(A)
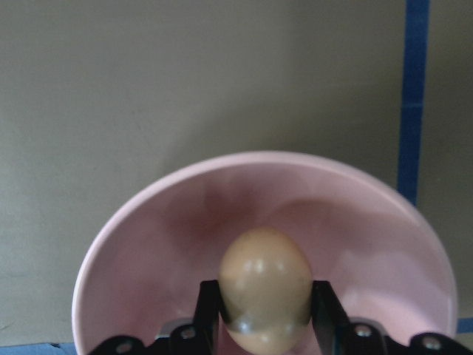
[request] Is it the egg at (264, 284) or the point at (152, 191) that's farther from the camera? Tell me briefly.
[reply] The egg at (264, 284) is farther.
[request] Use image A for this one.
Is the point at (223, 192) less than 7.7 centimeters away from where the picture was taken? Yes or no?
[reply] no
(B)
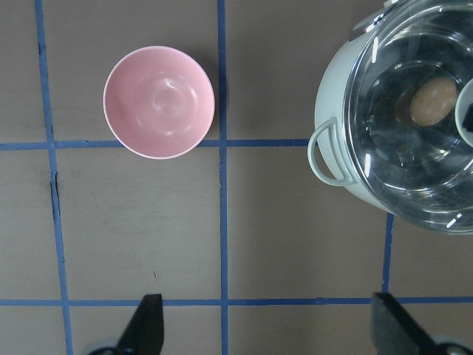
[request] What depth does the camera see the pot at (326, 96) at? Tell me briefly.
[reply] About 39.7 centimeters from the camera.
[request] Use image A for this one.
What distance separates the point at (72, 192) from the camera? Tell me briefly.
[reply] Its depth is about 16.5 centimeters.
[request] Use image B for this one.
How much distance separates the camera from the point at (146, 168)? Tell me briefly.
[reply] Maybe 48.3 centimeters.
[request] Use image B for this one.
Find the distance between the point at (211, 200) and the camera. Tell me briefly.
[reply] It's roughly 49.0 centimeters from the lens.
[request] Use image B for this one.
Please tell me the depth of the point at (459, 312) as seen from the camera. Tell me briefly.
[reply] Somewhere near 51.6 centimeters.
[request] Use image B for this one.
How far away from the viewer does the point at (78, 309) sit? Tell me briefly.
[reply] Looks like 51.8 centimeters.
